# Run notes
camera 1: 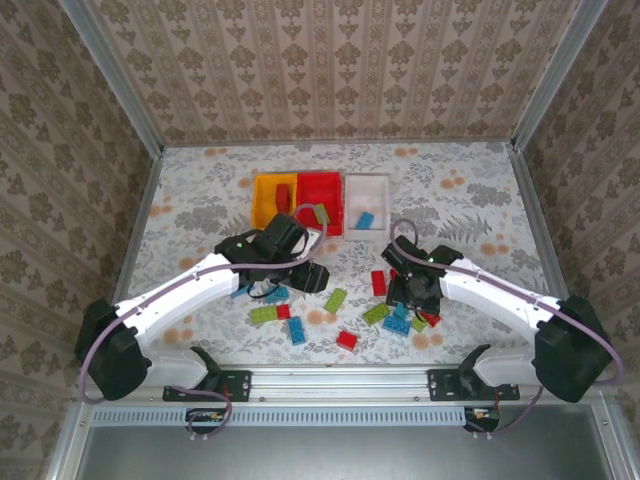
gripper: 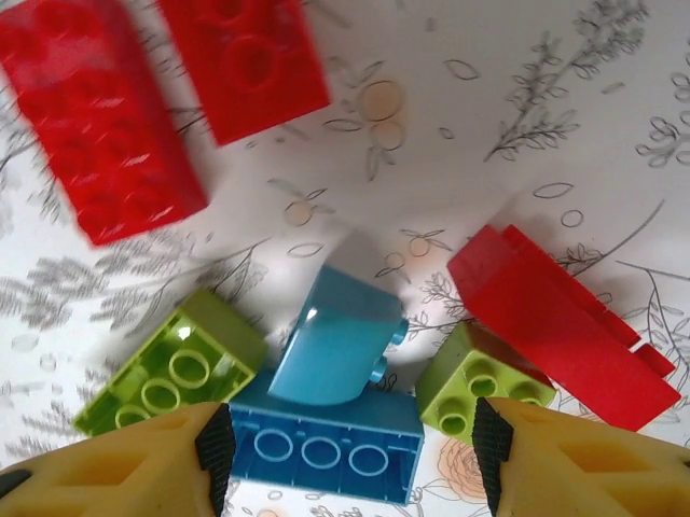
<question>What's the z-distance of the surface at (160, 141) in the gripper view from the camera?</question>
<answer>Around 117mm.</answer>
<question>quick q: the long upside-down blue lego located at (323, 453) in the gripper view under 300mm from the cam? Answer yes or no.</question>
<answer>Yes.</answer>
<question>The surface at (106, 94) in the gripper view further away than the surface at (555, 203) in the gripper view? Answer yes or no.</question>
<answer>No.</answer>
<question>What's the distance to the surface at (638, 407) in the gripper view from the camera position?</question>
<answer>I'd estimate 115mm.</answer>
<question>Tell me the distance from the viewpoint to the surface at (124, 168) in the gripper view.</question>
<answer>Its depth is about 115mm.</answer>
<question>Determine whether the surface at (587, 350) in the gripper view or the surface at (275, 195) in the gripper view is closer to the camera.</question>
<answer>Closer: the surface at (587, 350) in the gripper view</answer>
